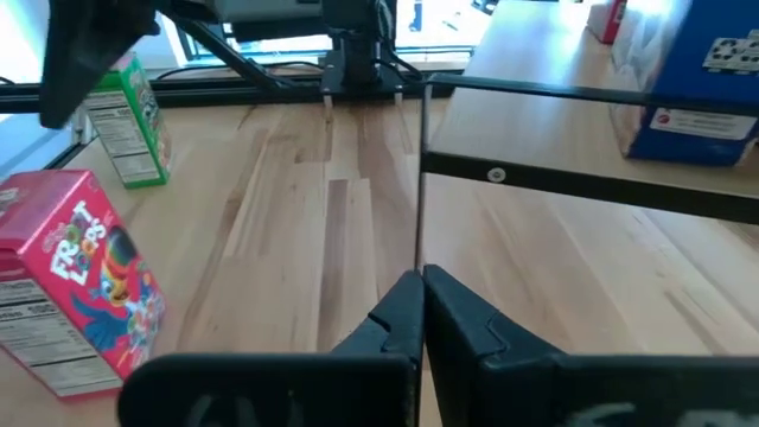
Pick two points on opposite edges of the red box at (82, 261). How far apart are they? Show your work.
Physical span ≈ 13.1 cm
Edges: (82, 171), (82, 393)
Span in the image = 393 − 171 = 222 px
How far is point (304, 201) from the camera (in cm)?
39.6
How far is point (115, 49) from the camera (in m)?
0.210
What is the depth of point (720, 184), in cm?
15.5
